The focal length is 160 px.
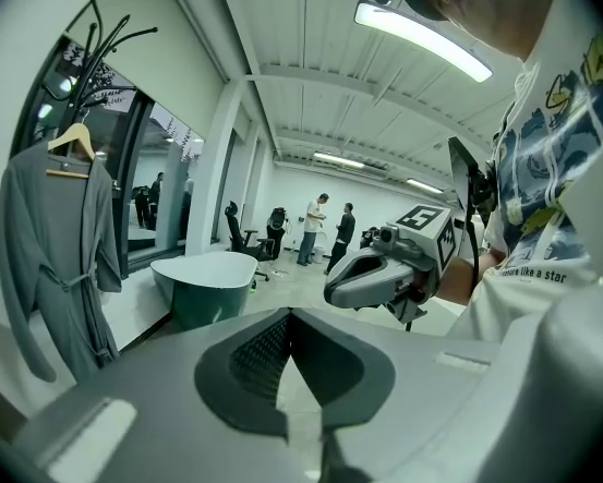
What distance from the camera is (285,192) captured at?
403.4 cm

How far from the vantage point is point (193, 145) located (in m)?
1.444

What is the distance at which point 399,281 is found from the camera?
0.188 m

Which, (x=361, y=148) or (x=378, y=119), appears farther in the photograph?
(x=361, y=148)

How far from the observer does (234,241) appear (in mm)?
2015

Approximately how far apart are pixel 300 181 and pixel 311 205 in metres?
0.882

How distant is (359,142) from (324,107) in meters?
1.179

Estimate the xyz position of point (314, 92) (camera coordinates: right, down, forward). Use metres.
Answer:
(0.210, -2.016, 1.729)

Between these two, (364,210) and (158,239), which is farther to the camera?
(364,210)

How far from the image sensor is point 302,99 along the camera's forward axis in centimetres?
192.5

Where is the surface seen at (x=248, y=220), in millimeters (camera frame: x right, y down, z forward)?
(-1077, -414, 3183)

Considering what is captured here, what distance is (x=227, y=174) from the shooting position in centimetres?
233.1

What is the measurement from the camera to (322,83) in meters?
1.380

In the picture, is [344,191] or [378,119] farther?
[344,191]

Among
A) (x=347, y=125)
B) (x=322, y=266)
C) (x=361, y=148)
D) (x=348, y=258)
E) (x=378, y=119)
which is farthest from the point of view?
(x=322, y=266)

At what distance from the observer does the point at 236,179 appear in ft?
7.716

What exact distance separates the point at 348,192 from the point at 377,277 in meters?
4.245

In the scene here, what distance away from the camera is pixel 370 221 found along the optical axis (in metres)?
4.191

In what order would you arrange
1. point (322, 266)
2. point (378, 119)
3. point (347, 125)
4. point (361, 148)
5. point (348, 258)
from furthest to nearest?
point (322, 266)
point (361, 148)
point (347, 125)
point (378, 119)
point (348, 258)

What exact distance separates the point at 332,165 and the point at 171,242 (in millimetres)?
3788

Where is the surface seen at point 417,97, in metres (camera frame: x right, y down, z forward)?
(1.446, -1.705, 1.348)

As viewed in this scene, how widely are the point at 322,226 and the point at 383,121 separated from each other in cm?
268.1

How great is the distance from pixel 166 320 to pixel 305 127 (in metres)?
3.497
